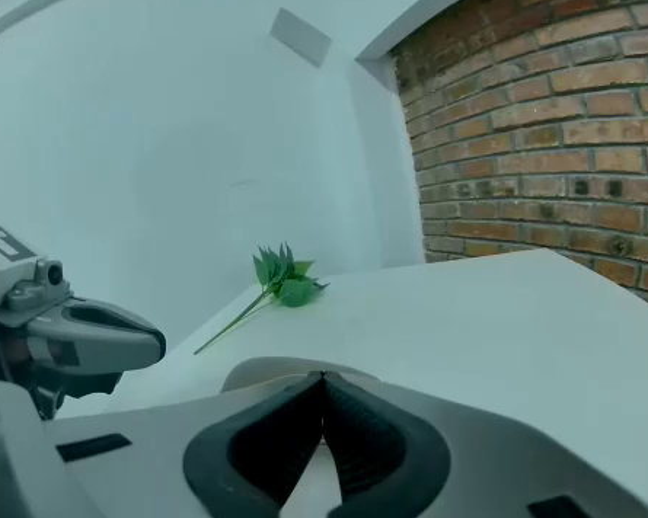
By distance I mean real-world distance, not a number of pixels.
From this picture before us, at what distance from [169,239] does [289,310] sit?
460mm

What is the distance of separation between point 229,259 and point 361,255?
468 mm

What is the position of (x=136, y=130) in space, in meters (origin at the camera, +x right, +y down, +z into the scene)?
(-0.570, -0.396, 0.491)

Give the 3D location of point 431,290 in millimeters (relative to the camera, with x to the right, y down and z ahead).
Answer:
(199, 57, 380)

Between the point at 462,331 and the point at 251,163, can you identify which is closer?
the point at 462,331

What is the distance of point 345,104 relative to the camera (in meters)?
0.643

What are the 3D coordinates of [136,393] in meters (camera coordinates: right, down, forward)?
(-0.287, 0.205, 0.241)

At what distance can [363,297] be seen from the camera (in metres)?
0.414

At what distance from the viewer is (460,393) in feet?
0.560

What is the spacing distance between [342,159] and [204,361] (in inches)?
28.21

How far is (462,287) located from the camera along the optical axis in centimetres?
36.0

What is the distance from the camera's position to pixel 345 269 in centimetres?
83.9

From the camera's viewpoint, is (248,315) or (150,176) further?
(150,176)

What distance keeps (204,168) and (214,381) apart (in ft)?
1.988

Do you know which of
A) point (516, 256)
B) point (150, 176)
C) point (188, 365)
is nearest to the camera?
point (188, 365)

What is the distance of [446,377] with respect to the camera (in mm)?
195

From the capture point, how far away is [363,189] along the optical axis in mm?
713

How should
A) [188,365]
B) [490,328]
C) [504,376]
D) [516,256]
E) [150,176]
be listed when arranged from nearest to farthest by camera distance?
[504,376], [490,328], [188,365], [516,256], [150,176]

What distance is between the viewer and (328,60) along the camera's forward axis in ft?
2.063

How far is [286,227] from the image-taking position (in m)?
0.729

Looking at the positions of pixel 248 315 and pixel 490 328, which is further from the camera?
pixel 248 315

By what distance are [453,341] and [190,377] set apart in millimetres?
368

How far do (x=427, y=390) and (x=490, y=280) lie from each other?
285 mm
